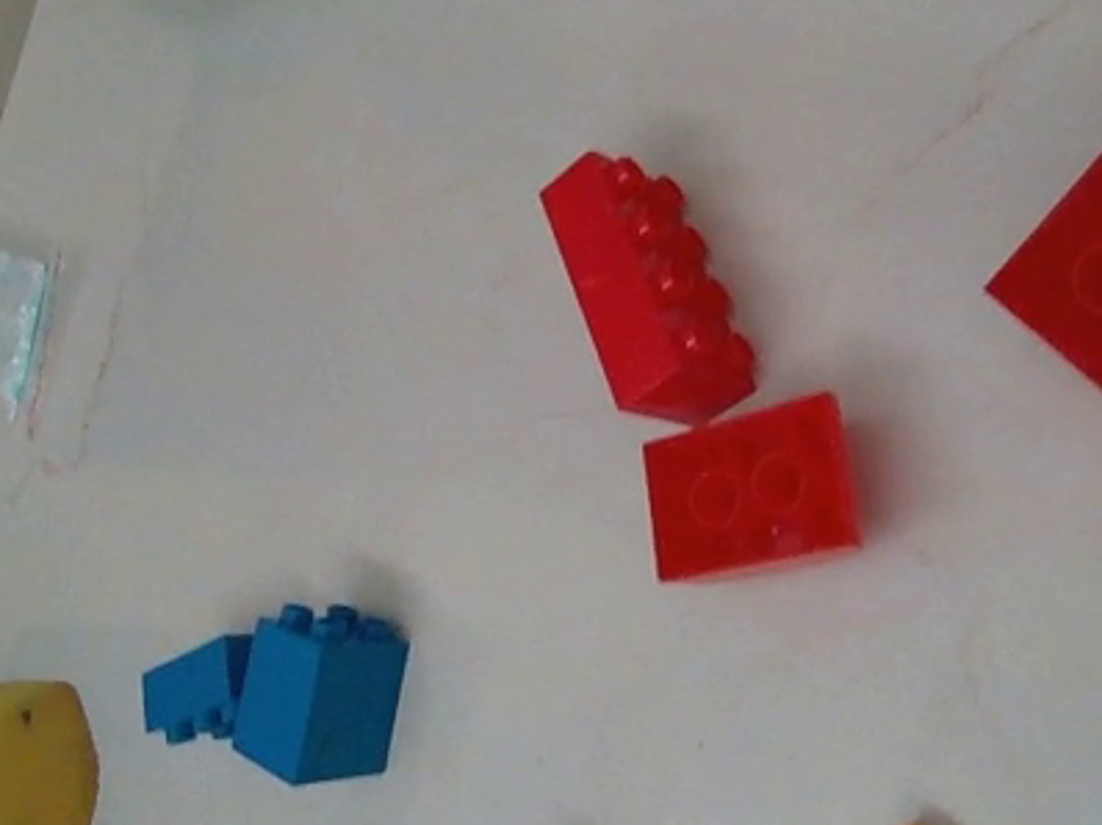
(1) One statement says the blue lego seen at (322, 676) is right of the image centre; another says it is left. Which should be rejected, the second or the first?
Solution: The first.
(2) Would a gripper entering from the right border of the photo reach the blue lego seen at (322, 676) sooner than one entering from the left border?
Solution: No.
